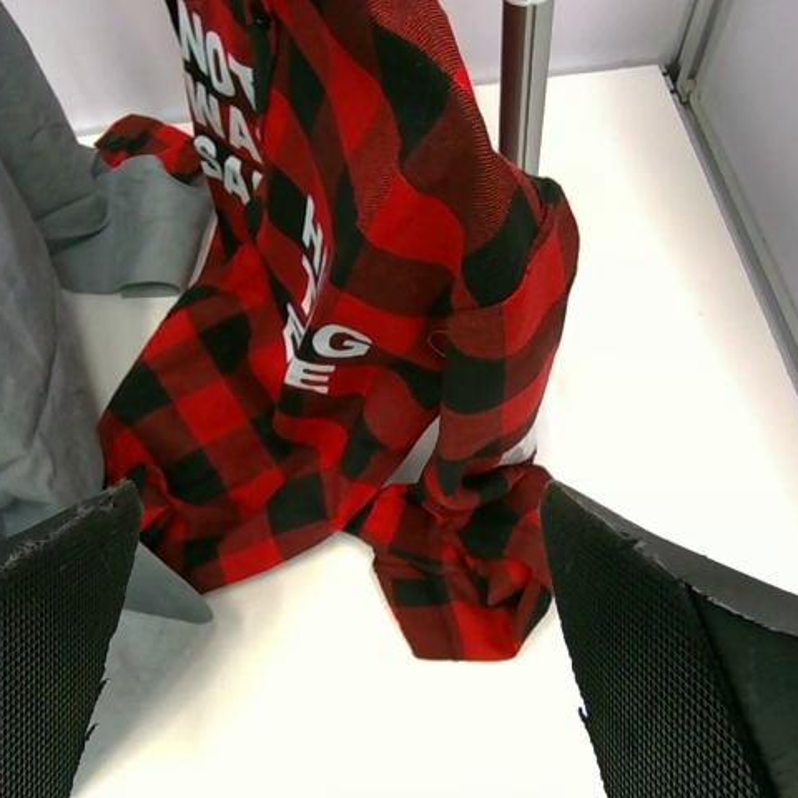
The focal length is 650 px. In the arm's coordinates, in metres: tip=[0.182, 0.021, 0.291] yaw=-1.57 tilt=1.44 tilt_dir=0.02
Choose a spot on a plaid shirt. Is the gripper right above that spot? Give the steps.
Plaid shirt: pixel (379, 291)
Going straight down, the gripper lands at: (407, 693)
Error right in the picture: about 0.007 m (measured in the arm's xy plane; from this camera angle, the point appears left of the landing spot)
Error up in the picture: about 0.120 m
Picture right, in the arm's axes = (cos(yaw), sin(yaw)) = (cos(-1.57), sin(-1.57)) = (0.001, -1.000)
Picture up, in the arm's axes = (-sin(yaw), cos(yaw)) = (1.000, 0.001)
Move = error right * picture right + error up * picture up = 0.007 * (0.001, -1.000) + 0.120 * (1.000, 0.001) = (0.120, -0.007) m
Goal = tip + move = (0.182, 0.021) + (0.120, -0.007) = (0.302, 0.014) m
Length of the move = sqrt(0.120^2 + (-0.007)^2) = 0.120 m
Lined up (within 0.02 m)? 0.120 >= 0.02, so no
